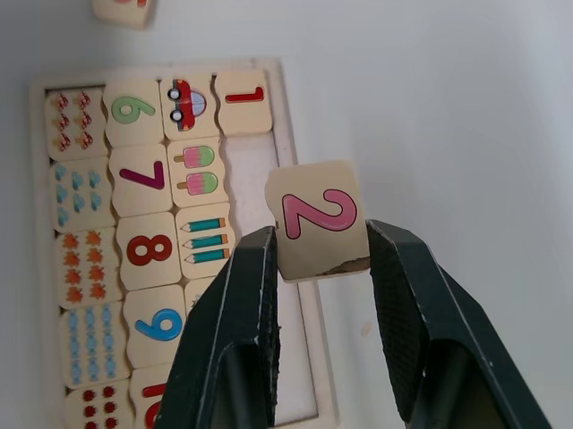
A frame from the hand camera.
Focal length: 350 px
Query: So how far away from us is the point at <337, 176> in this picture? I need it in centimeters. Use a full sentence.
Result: The camera sees the point at <337, 176> at a depth of 10.6 cm.
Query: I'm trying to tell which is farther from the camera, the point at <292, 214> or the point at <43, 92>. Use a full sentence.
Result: In this photo, of the point at <292, 214> and the point at <43, 92>, the more distant one is the point at <43, 92>.
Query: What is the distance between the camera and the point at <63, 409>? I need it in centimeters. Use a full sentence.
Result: The camera sees the point at <63, 409> at a depth of 16.1 cm.
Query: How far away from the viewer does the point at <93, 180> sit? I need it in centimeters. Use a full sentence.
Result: The distance between the lens and the point at <93, 180> is 17.5 cm.
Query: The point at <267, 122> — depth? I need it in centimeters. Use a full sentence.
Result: The range from the camera to the point at <267, 122> is 19.3 cm.
